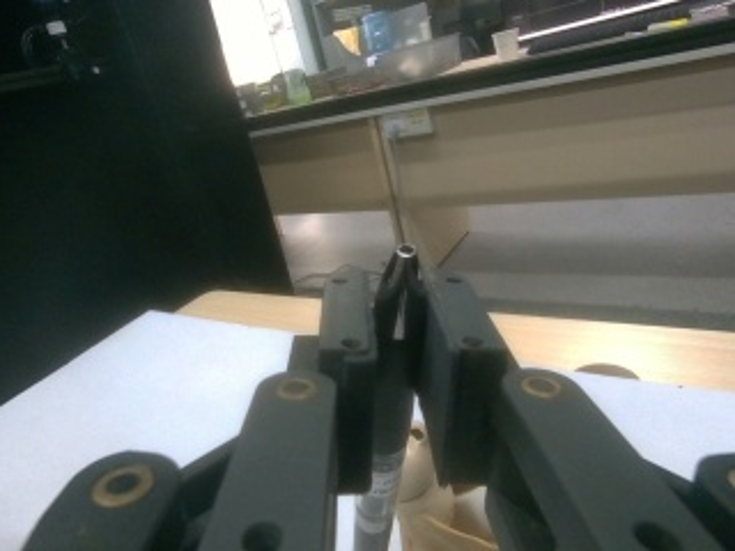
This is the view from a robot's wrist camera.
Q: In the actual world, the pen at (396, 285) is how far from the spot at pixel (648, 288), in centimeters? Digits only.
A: 179.4
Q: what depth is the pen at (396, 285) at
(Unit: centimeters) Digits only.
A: 9.8
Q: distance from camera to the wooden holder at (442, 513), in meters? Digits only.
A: 0.194
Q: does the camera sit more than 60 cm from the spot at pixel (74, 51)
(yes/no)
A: Yes.
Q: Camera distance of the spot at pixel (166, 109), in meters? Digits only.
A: 1.359
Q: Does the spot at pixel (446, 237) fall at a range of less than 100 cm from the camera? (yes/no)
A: No.
